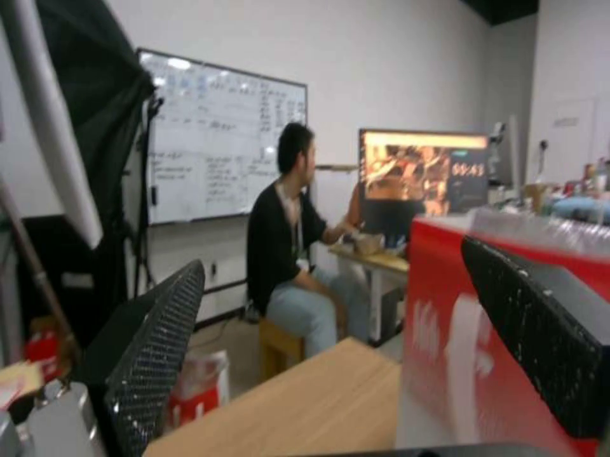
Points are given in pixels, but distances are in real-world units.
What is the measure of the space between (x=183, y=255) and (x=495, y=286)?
2.67 m

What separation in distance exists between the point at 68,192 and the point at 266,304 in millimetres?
1121

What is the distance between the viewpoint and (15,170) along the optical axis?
180.9 centimetres

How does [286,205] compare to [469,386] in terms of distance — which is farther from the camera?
[286,205]

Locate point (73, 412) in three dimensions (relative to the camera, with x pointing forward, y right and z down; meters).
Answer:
(0.065, -0.049, 0.029)

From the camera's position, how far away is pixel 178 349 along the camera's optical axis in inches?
3.89

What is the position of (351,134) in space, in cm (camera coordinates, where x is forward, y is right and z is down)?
(334.3, 50.8, -78.4)

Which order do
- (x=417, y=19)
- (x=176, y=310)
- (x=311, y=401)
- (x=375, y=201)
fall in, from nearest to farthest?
(x=176, y=310)
(x=311, y=401)
(x=375, y=201)
(x=417, y=19)

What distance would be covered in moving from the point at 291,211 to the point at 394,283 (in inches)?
25.32

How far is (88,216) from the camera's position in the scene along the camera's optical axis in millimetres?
811

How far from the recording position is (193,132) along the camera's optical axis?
2.27 meters

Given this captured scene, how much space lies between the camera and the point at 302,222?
75.82 inches

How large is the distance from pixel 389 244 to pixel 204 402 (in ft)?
3.68

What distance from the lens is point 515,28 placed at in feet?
15.04

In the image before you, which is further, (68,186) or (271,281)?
(271,281)

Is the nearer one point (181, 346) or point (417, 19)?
point (181, 346)

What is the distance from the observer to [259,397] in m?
0.61

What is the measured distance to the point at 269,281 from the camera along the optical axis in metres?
1.74

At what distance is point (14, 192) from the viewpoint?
5.964 feet

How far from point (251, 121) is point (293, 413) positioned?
226.2 centimetres

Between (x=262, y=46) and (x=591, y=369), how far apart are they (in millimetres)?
2879

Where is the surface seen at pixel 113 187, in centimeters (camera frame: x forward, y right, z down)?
(93.4, -58.2, -10.1)

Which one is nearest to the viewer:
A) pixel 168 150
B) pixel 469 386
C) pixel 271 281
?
pixel 469 386
